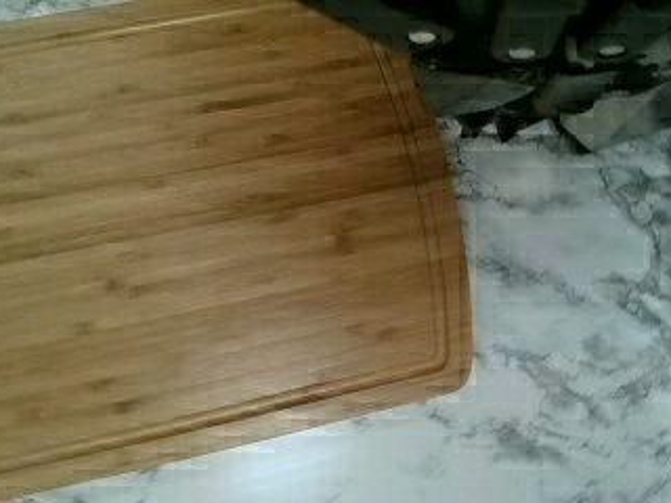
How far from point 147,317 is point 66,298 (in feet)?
0.16

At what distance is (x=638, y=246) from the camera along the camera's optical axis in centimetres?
43.9

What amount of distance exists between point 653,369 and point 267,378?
255mm

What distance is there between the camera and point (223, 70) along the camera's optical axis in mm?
431

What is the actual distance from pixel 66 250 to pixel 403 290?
20.8 centimetres

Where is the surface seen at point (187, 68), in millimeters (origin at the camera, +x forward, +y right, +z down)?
(430, -96, -120)

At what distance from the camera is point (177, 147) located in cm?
42.0

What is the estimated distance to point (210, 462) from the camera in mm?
401

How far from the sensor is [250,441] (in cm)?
39.3

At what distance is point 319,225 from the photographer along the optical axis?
41.4cm

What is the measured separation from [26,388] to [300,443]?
164 mm

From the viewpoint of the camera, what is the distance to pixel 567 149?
45.1 centimetres

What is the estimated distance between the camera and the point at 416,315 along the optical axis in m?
0.41

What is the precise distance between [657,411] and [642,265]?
0.323ft

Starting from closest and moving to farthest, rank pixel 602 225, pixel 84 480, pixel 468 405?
pixel 84 480 → pixel 468 405 → pixel 602 225

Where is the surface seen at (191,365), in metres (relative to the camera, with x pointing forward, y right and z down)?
(0.396, -0.086, 0.068)

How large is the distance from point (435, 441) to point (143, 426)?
0.582 feet

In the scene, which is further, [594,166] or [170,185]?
[594,166]

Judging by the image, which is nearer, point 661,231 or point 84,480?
point 84,480

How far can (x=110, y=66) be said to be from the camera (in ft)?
1.41

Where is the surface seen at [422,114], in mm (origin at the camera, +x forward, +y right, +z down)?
(432, 59, -93)

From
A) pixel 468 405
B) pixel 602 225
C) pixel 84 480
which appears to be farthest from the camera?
pixel 602 225

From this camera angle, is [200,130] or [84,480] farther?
[200,130]
